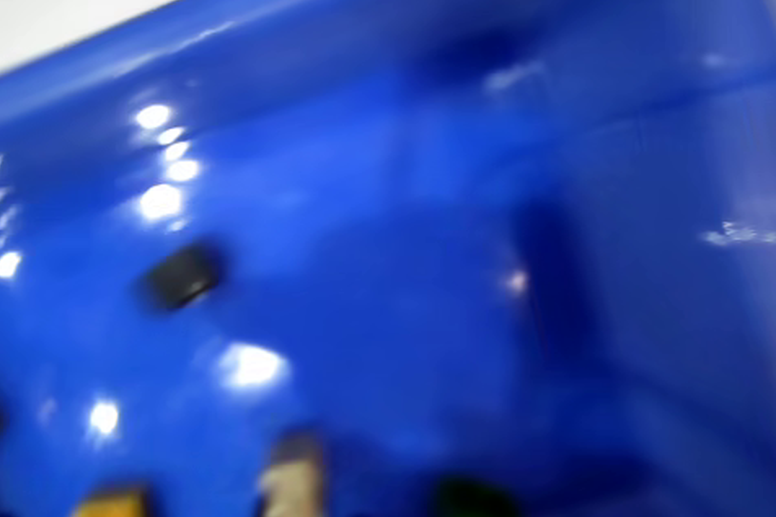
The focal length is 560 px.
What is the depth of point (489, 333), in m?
0.15
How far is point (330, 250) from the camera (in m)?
0.15
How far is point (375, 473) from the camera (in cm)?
15.7
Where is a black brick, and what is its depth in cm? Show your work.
Location: (181, 276)
Opposite edges: (146, 301), (219, 252)
Size in the image = √((219 - 146)² + (301 - 252)²) = 88 px
True size ≈ 2.3 cm
Distance = focal length × true size / size in the image = 560 × 2.3 / 88 = 14.6 cm
